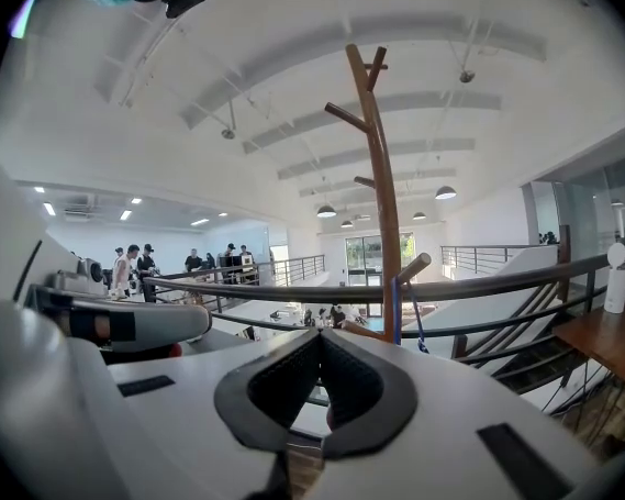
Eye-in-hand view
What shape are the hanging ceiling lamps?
The hanging lamps are dome-shaped.
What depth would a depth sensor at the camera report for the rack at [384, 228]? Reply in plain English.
Roughly 25 cm from the viewpoint.
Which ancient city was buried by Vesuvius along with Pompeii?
Herculaneum
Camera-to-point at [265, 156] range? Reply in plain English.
The point at [265, 156] sits about 370 cm away.
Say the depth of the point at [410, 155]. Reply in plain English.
The depth is 348 cm.
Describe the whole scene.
The view is from an upper level of a bright white building with a curved, ribbed ceiling. A wooden stand with short pegs rises in front of a dark railing, and black gripper jaws are in the foreground. Several people are standing on the left, and tall windows are visible at the far end.
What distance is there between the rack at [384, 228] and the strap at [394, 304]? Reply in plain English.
Best guess: 13 cm.
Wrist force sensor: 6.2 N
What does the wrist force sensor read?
The wrist force sensor reads 6.2 N.
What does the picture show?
A wide-angle view past a gripper shows a wooden peg stand, dark railings and people in a large white indoor space.
